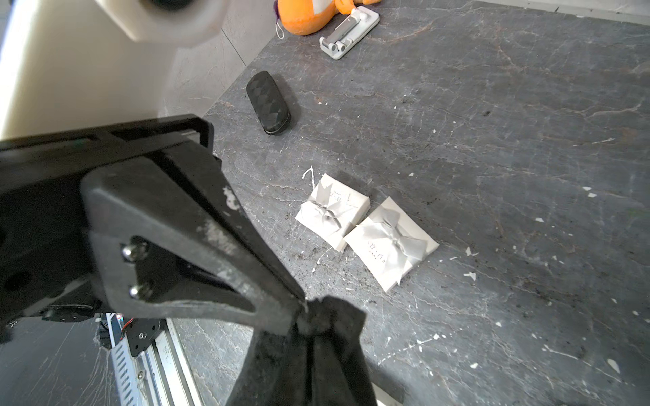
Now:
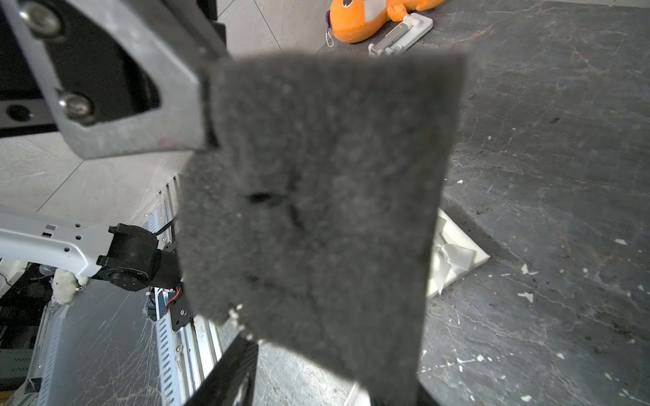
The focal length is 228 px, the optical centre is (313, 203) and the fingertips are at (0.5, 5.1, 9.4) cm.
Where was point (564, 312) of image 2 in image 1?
[500, 286]
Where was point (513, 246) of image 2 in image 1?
[458, 231]
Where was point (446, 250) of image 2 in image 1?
[402, 242]
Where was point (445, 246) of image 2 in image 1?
[400, 239]
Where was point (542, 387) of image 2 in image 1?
[485, 354]
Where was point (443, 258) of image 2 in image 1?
[400, 250]
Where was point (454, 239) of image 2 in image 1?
[408, 231]
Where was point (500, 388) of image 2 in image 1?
[453, 361]
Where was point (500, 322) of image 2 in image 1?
[451, 302]
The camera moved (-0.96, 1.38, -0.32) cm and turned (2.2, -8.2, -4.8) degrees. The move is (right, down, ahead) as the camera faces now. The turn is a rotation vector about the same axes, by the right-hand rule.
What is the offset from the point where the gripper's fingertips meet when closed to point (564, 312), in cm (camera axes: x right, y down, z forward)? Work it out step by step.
Match in image 1: (500, 286)
Lens distortion: small, but non-square pixels can throw off triangulation
Depth ≈ 20.4 cm
Right of the camera ≈ 22.6 cm
Down from the camera ≈ 9.1 cm
From the fingertips = (right, down, depth) − fingertips = (22.6, 9.1, 20.4) − (0.5, 5.1, 9.4) = (22.1, 4.0, 11.0) cm
Between the fingers? no
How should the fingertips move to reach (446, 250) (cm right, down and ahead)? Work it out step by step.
Match in image 1: (402, 242)
Lens distortion: small, but non-square pixels can throw off triangulation
Depth ≈ 23.3 cm
Right of the camera ≈ 13.7 cm
Down from the camera ≈ 4.5 cm
From the fingertips = (right, down, depth) − fingertips = (13.7, 4.5, 23.3) − (0.5, 5.1, 9.4) = (13.2, -0.6, 13.9) cm
Between the fingers? no
